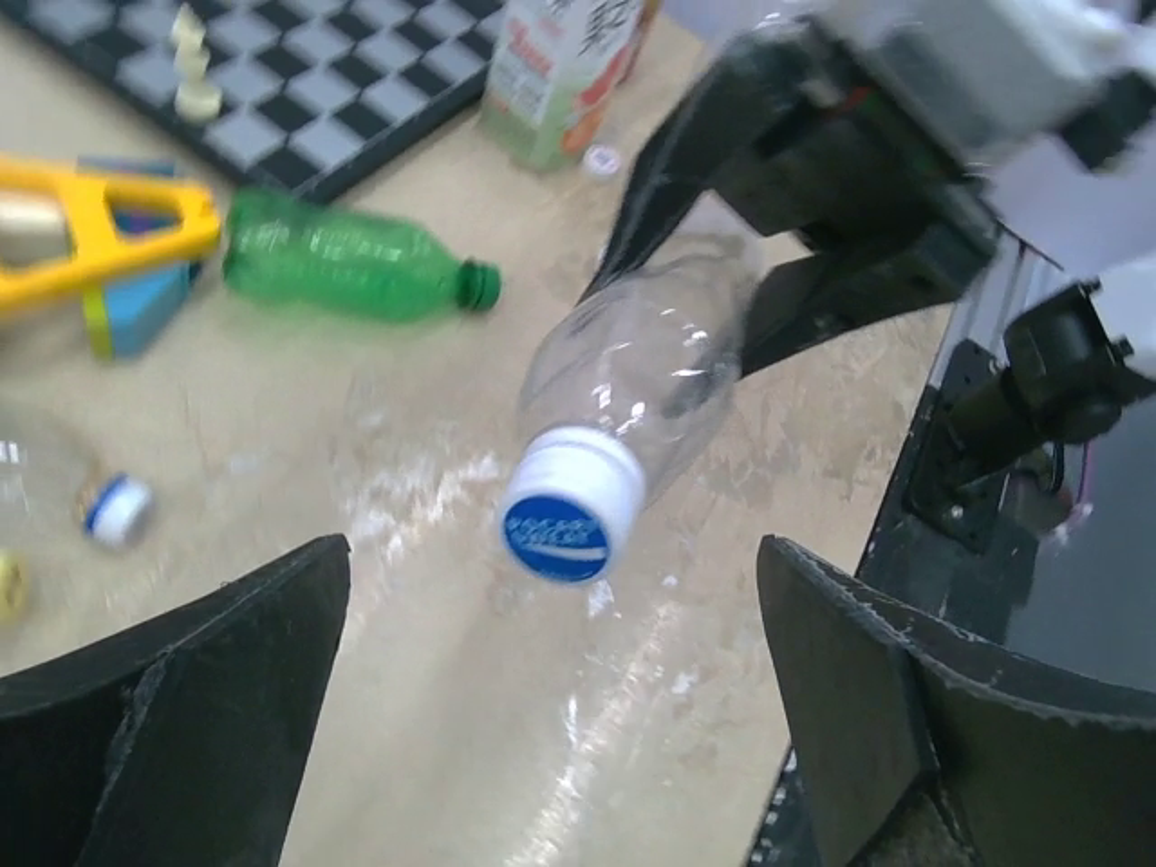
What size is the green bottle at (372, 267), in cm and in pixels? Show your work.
Real size ≈ 15.9 cm
Endpoints: (228, 238), (499, 293)
Size in the image = √((499 − 228)² + (293 − 238)²) = 277 px
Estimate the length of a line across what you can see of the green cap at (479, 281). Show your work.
Real size ≈ 2.9 cm
Endpoints: (473, 309), (484, 265)
Size in the image = √((484 − 473)² + (309 − 265)²) = 45 px
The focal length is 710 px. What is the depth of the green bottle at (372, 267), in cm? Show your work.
Distance = focal length × real size ÷ size in the image = 710 × 15.9 ÷ 277 = 40.8 cm
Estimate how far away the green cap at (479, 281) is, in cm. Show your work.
Distance = focal length × real size ÷ size in the image = 710 × 2.9 ÷ 45 = 45.8 cm
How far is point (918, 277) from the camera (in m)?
0.196
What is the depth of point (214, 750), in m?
0.093
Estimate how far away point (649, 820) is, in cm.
36.4
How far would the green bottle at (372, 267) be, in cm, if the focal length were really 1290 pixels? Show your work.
Distance = focal length × real size ÷ size in the image = 1290 × 15.9 ÷ 277 = 74.0 cm
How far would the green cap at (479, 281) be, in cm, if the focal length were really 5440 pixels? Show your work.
Distance = focal length × real size ÷ size in the image = 5440 × 2.9 ÷ 45 = 350.6 cm
